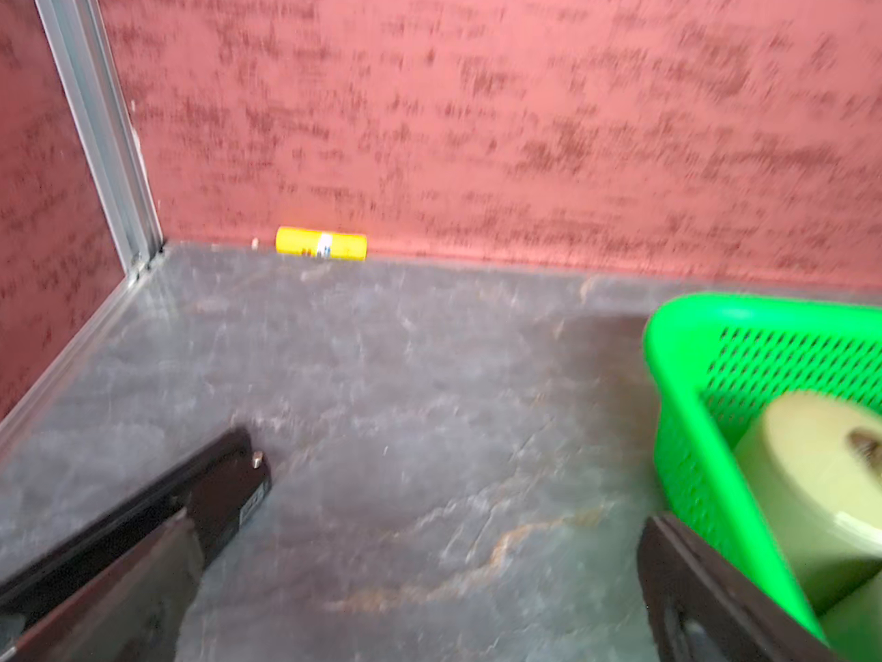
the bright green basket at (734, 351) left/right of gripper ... right
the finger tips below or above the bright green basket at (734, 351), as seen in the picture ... below
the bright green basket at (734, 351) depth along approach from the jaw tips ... 0.193 metres
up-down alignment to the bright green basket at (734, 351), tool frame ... down: 0.094 metres
